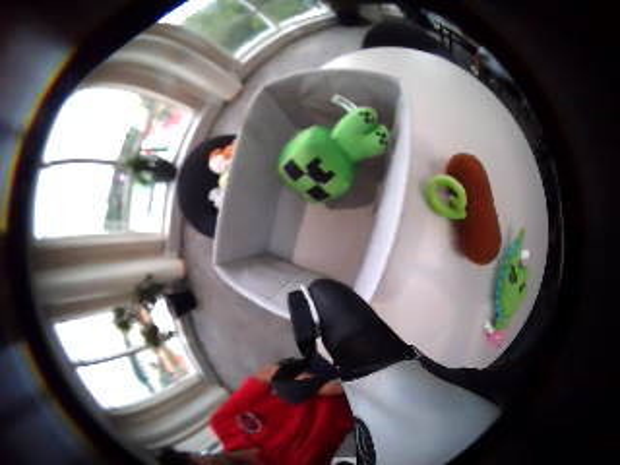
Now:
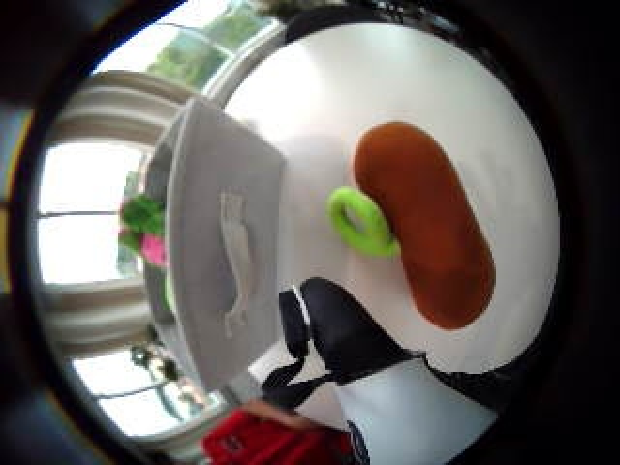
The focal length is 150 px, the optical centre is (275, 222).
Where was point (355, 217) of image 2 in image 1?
[438, 198]
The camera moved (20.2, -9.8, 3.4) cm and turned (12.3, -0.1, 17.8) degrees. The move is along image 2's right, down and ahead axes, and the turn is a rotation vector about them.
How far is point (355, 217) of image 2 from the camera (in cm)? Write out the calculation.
In image 1: (438, 198)
Lens distortion: too large to triangulate
Estimated depth ≈ 18.0 cm
